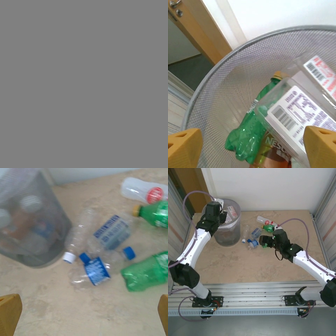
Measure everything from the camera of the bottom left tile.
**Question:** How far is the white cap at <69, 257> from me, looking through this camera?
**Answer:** 0.352m

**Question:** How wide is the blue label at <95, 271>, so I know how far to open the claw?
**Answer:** 0.041m

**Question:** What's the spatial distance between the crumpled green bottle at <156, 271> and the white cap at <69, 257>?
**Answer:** 0.202m

